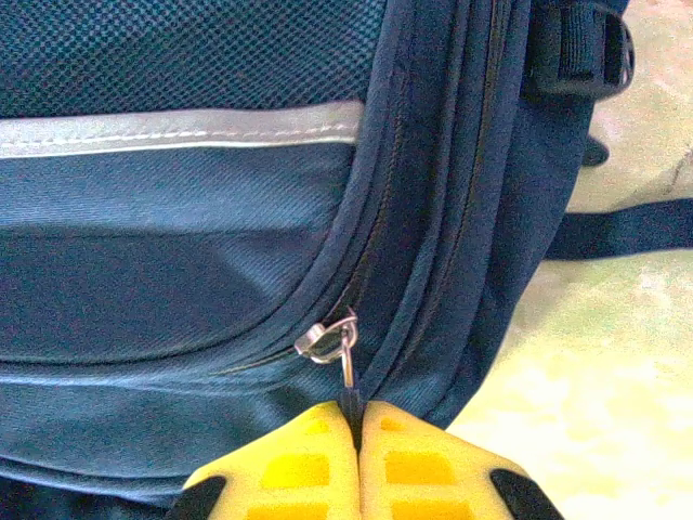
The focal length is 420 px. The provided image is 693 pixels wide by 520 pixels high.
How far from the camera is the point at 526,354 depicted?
0.627ft

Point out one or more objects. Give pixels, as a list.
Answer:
- zipper slider (325, 339)

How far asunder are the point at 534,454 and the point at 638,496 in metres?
0.043

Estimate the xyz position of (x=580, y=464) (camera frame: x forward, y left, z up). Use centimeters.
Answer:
(18.0, -10.0, -8.8)

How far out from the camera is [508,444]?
185 millimetres

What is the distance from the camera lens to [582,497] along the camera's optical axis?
0.582 feet

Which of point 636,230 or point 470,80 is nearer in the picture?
point 470,80

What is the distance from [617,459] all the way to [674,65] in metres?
0.191

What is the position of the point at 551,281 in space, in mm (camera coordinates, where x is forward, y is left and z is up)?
(196, -94, -10)

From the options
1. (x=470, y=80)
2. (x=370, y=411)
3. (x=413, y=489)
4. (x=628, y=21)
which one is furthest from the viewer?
(x=628, y=21)

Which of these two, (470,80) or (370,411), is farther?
(470,80)

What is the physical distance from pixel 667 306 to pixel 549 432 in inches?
3.08

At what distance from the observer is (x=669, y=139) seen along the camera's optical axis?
0.662 ft

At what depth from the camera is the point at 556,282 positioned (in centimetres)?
19.6

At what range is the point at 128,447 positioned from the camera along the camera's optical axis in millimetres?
157

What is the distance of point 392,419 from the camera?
3.21 inches

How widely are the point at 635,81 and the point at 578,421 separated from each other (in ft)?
0.552

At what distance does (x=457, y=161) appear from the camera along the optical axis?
13.1 centimetres
